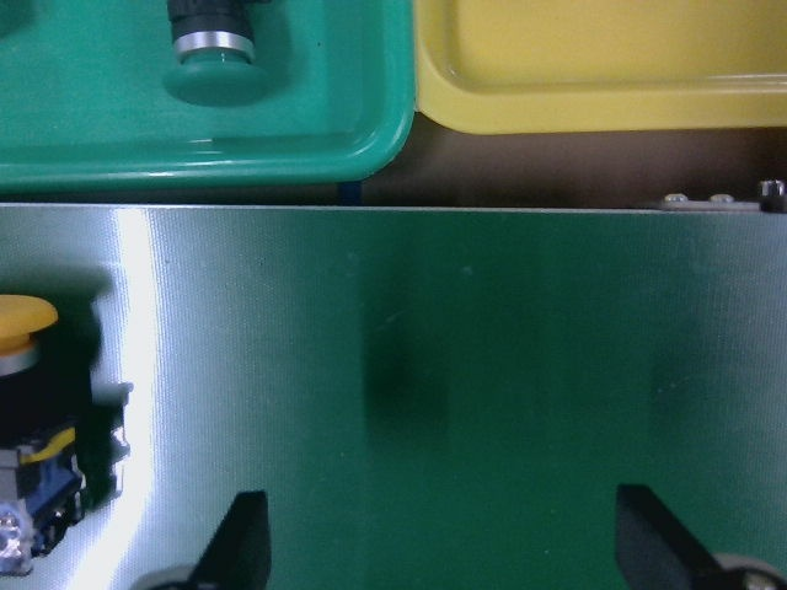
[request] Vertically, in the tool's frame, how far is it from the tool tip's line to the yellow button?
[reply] 2.0 inches up.
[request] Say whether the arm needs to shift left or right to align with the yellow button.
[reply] I'm going with left.
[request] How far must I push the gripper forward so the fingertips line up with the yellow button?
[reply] It's 0.6 inches.
